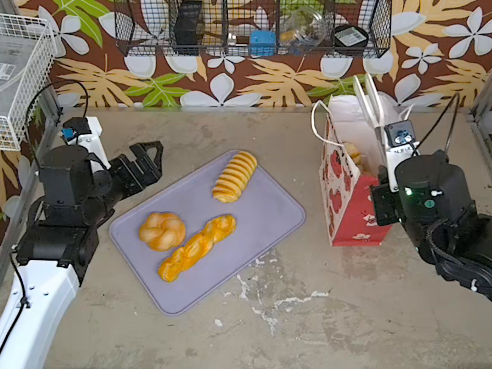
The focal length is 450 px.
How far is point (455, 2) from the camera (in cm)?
103.2
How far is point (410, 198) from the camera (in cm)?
49.6
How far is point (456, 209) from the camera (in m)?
0.479
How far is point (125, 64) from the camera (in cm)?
116.3
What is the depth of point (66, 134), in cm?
66.4
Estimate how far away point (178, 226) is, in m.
0.965
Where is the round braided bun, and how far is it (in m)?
(160, 232), 0.959 m
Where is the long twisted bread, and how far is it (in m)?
(217, 228), 0.976 m
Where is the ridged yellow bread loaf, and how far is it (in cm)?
(230, 182), 103.2 cm
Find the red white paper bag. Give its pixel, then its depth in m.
(349, 162), 0.795 m
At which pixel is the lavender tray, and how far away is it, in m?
(265, 215), 1.010 m
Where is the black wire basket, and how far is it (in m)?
(190, 8), 0.994 m
